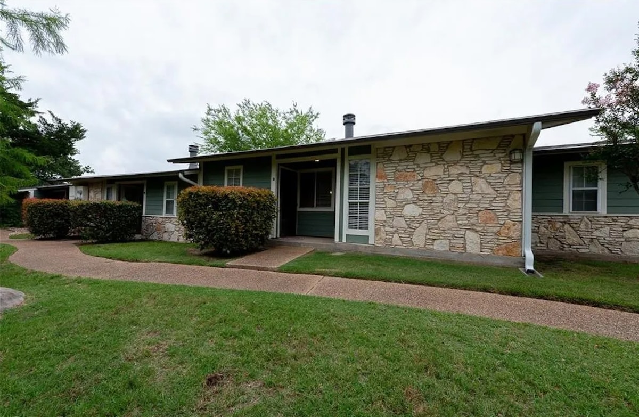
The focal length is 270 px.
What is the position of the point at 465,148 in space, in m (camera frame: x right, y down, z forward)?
(3.10, -1.27, 5.77)

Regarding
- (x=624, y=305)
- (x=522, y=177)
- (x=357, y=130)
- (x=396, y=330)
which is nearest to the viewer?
(x=396, y=330)

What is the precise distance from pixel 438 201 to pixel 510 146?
1699mm

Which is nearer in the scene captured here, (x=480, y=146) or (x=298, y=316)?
(x=298, y=316)

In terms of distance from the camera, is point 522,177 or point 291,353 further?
point 522,177

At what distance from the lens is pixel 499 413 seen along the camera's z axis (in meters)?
1.62

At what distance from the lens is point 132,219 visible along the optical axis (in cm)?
987

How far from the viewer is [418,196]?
617 centimetres

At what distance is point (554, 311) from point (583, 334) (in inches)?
25.6

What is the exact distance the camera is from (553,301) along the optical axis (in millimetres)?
3541

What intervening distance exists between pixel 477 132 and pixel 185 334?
6032mm

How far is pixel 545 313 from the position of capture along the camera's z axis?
310cm

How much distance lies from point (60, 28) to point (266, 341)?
379 centimetres

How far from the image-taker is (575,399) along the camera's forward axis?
1712mm

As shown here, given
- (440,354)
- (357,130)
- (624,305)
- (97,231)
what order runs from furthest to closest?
(357,130) > (97,231) > (624,305) > (440,354)

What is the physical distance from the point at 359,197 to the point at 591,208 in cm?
569

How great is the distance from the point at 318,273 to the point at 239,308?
1926 mm

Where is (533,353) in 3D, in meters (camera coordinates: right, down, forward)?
(1.74, 1.18, 2.20)

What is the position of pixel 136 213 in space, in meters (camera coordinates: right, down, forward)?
(-6.81, 0.18, 10.05)

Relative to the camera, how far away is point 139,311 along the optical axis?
9.98 ft

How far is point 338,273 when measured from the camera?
4688mm

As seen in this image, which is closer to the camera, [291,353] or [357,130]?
[291,353]

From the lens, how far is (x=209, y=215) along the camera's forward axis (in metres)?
6.16
